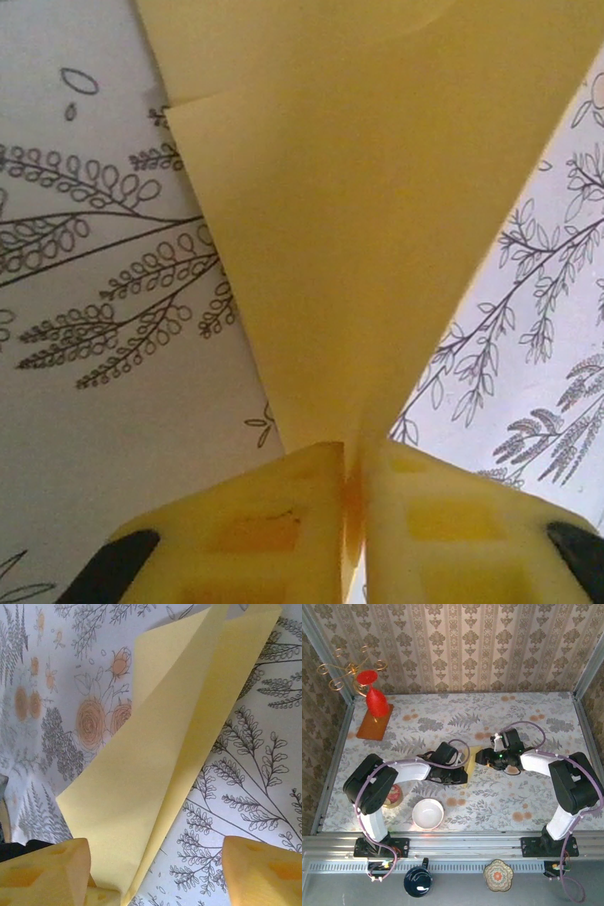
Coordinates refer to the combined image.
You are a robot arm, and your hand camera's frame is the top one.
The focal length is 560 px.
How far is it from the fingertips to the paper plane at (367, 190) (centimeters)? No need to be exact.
5 cm
